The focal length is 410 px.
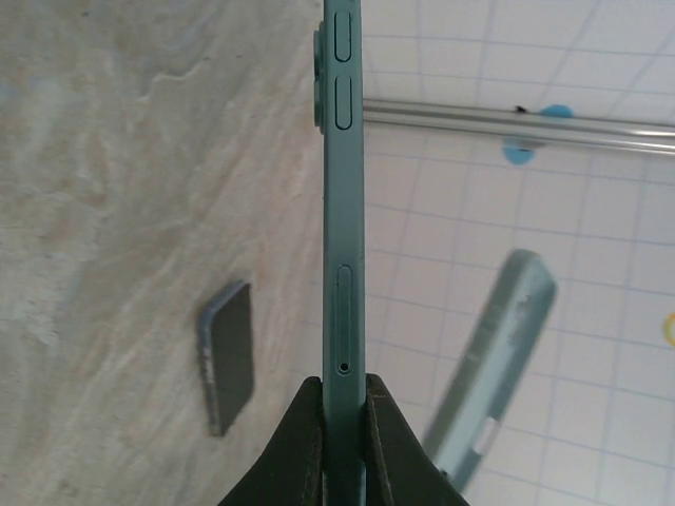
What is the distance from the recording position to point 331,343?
8.0 cm

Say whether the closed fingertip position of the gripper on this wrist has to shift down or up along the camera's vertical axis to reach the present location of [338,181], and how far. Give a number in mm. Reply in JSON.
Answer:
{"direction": "up", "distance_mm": 48}

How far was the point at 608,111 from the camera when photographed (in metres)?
0.575

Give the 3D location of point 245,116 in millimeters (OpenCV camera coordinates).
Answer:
(-78, -118, 351)

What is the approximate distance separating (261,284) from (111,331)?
20.4 centimetres

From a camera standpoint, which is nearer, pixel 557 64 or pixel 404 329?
pixel 557 64

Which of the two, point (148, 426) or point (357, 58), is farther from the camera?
point (148, 426)

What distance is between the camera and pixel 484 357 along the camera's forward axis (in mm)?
194

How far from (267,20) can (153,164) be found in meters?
0.187

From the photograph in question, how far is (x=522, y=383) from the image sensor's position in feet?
1.945

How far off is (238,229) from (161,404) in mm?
157

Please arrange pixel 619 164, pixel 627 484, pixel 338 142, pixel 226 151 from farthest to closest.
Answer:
pixel 619 164
pixel 627 484
pixel 226 151
pixel 338 142

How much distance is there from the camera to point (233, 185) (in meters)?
0.352

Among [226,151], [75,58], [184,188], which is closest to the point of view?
[75,58]

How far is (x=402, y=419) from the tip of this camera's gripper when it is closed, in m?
0.027

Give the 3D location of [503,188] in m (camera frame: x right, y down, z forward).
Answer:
(0.260, -0.104, 0.641)

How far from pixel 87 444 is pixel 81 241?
124 mm

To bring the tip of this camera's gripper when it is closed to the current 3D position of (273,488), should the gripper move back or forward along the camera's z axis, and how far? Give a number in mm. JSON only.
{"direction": "back", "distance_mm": 42}

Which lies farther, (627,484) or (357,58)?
(627,484)

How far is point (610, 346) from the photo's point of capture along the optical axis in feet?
1.889

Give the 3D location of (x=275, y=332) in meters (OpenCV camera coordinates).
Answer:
(-0.075, 0.096, 0.511)

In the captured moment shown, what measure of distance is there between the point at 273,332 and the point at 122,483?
0.240 meters

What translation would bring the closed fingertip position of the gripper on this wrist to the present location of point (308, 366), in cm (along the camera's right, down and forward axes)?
(-4.6, 14.5, 56.5)

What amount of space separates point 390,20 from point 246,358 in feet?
1.384

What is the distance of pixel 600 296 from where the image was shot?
58.8 cm

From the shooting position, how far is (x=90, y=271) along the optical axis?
225mm

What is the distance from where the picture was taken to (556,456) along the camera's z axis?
0.570m
